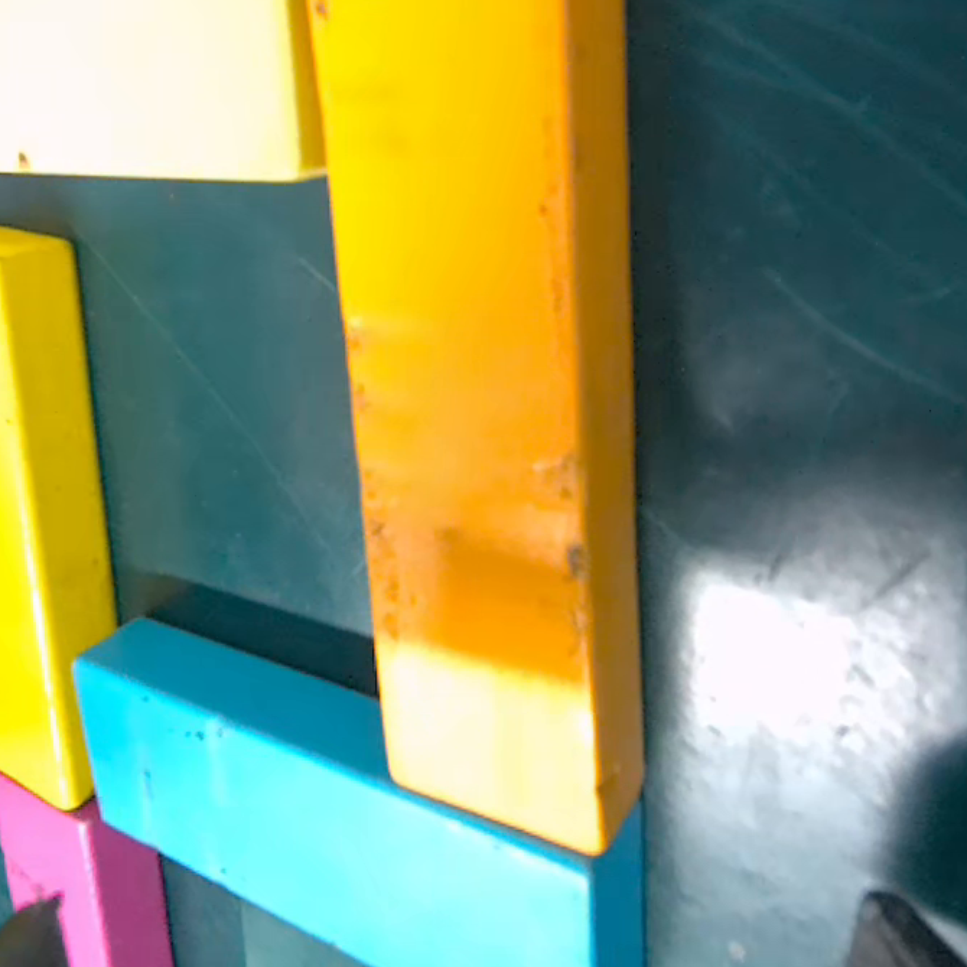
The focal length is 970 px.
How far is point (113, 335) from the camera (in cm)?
15.0
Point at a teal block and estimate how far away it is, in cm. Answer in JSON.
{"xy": [237, 757], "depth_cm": 13.7}
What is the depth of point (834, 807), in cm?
10.4
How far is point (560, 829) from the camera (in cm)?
10.9
